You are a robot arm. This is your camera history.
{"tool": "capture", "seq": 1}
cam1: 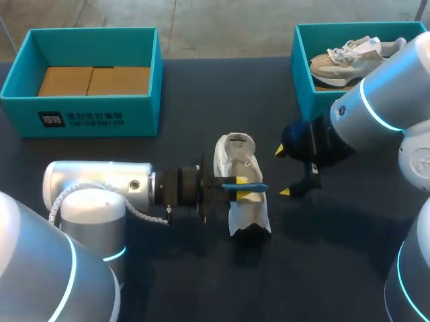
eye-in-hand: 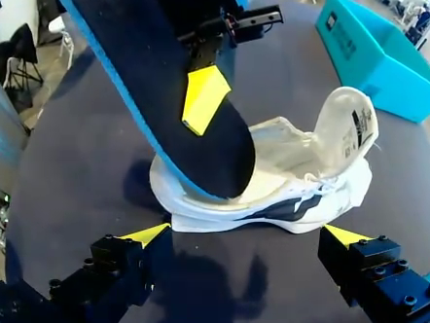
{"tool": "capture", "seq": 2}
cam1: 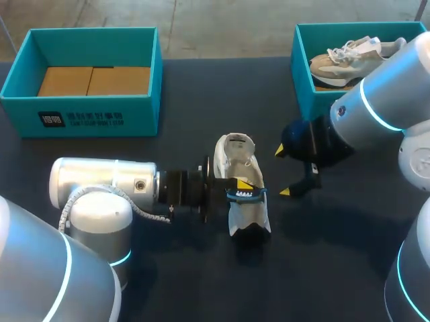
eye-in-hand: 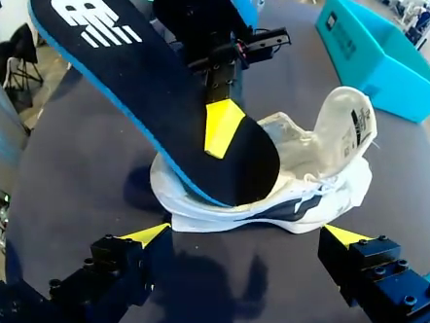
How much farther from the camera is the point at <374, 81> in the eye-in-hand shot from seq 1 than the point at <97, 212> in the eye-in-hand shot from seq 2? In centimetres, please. 5.2cm
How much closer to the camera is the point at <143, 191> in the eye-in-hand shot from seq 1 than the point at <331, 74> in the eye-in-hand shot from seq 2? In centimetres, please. 13.4cm
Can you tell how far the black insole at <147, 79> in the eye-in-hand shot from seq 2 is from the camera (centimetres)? approx. 10.2cm
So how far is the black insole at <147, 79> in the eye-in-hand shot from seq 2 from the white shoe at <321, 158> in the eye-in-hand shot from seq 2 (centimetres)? approx. 17.0cm
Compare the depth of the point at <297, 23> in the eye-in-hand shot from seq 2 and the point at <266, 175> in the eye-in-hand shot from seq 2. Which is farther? the point at <297, 23> in the eye-in-hand shot from seq 2
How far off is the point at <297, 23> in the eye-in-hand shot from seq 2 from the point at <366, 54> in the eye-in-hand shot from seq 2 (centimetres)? approx. 31.4cm
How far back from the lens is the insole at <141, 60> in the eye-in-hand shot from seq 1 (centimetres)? approx. 8.7cm
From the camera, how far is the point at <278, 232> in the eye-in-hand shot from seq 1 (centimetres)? approx. 24.5cm
